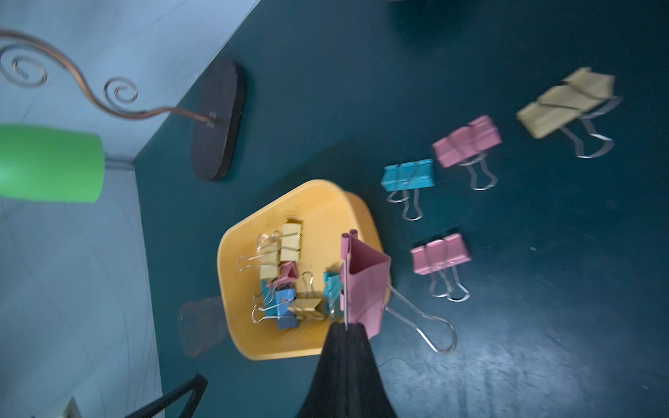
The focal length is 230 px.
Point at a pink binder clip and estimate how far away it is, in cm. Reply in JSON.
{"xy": [470, 140], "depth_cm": 21.9}
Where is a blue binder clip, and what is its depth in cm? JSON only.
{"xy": [407, 176], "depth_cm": 24.9}
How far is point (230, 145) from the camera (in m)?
0.432
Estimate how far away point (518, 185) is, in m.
0.212
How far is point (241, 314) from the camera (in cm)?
33.5
